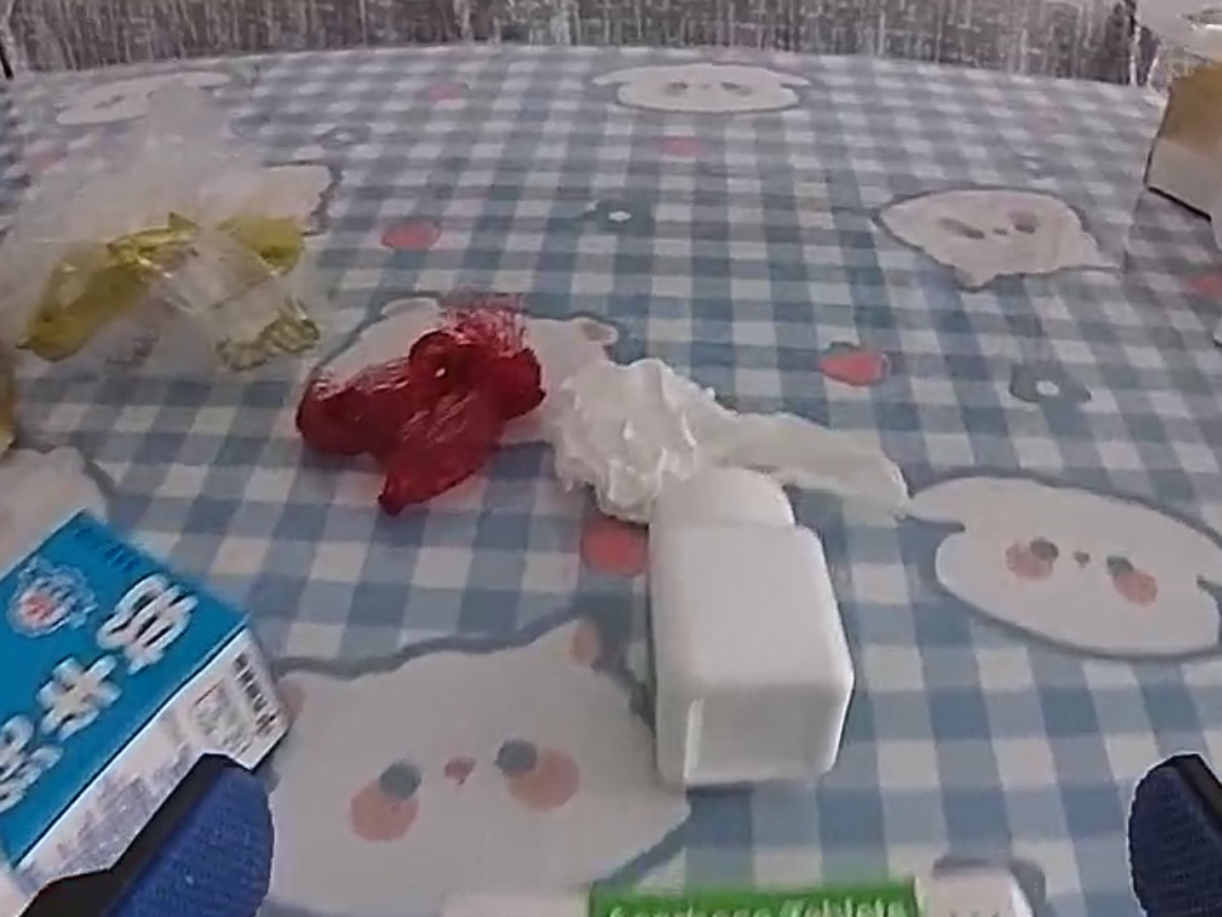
Toward the blue-and-white milk carton at pixel <44, 718>: must the white plastic bottle at pixel <747, 648> shift left or right in the frame?
A. left
B. right
A
In the photo, does the white plastic bottle at pixel <747, 648> lie right or left of the crumpled red wrapper at pixel <431, 395>?
A. right
B. left
A
Which way, closer to the camera or farther from it, must the crumpled red wrapper at pixel <431, 395> be carried to arrive at the blue-and-white milk carton at pixel <44, 718>?
A. closer
B. farther
A
